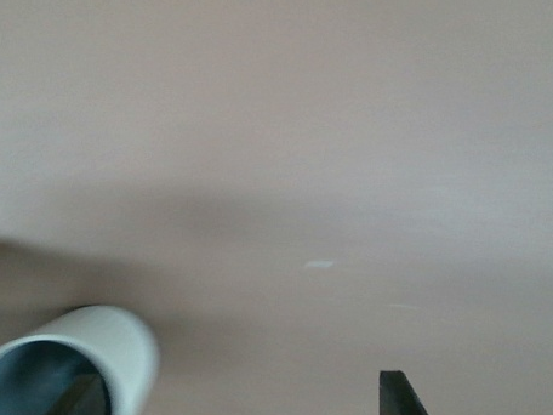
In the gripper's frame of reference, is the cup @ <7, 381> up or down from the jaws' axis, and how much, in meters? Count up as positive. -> -0.052
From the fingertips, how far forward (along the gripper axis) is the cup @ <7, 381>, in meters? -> 0.103
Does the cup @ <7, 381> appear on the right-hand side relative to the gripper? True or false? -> false
